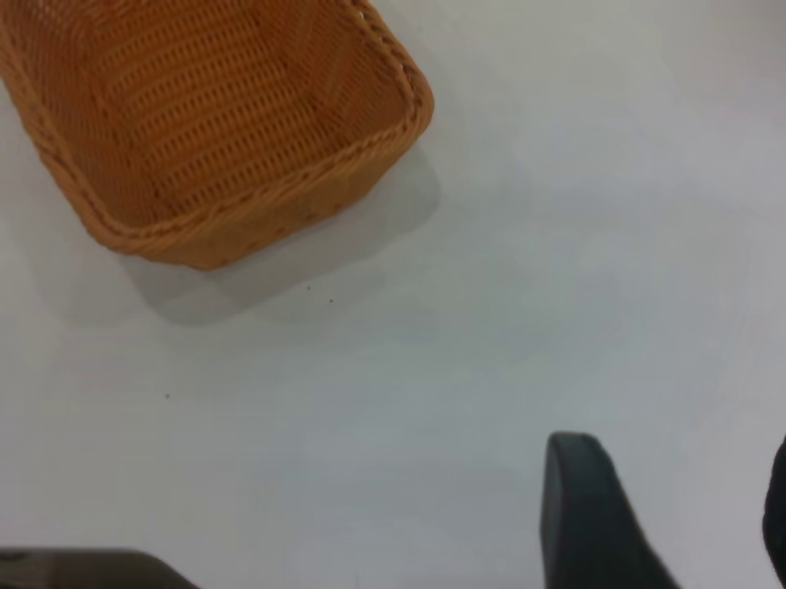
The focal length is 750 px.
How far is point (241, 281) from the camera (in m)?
0.46
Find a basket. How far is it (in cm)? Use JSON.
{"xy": [209, 118], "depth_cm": 50.2}
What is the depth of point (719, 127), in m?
0.50
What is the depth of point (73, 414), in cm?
42.3
